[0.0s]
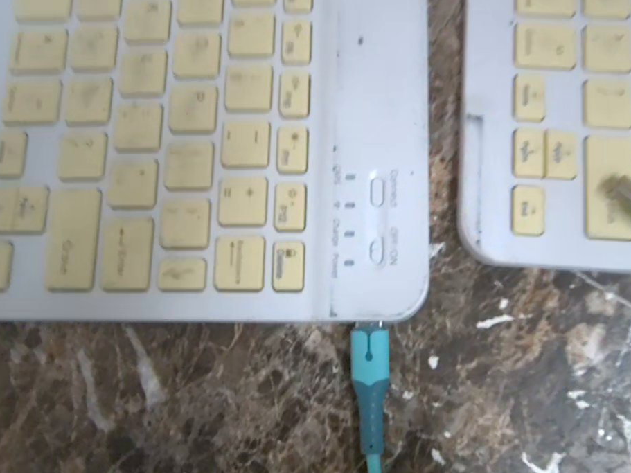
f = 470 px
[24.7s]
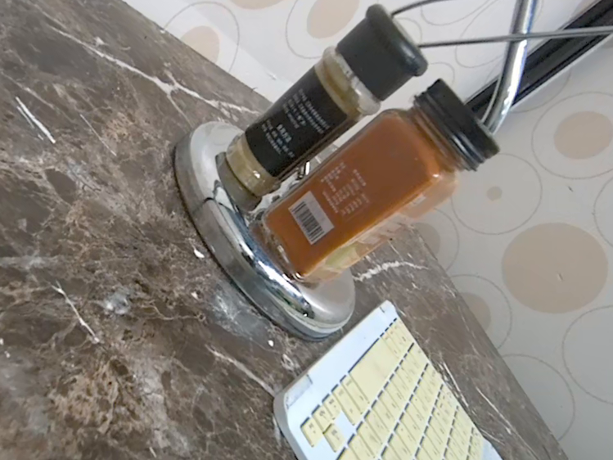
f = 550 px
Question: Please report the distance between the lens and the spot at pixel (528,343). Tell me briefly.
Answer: I'd say 800 mm.

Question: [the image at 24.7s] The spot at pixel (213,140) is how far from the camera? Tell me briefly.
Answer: Approximately 340 mm.

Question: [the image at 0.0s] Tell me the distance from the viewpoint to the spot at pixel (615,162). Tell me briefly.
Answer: The spot at pixel (615,162) sits about 126 mm away.

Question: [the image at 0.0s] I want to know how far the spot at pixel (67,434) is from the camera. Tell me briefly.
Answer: Roughly 144 mm.

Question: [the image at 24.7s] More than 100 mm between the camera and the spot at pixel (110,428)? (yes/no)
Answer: Yes

